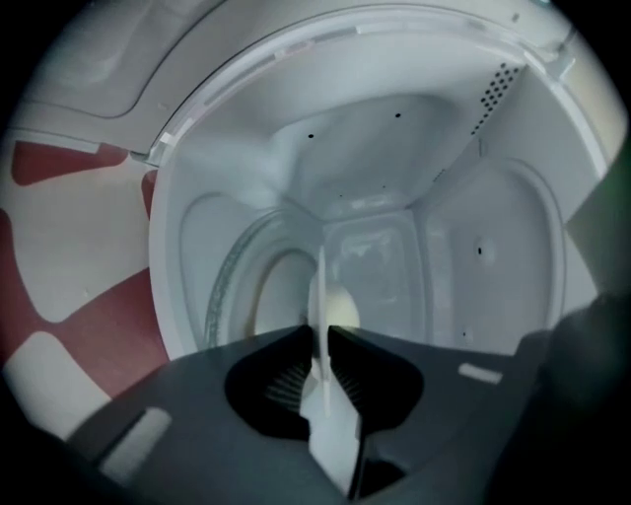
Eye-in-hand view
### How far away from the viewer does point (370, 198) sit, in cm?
Roughly 21.7 centimeters.

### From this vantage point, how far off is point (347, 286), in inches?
Roughly 11.3 inches.

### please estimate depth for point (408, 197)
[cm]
Roughly 20.0 centimeters.

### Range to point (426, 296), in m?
Roughly 0.228 meters.

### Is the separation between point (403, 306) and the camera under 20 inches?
Yes.

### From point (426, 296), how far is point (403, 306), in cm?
Roughly 4.6 centimeters.

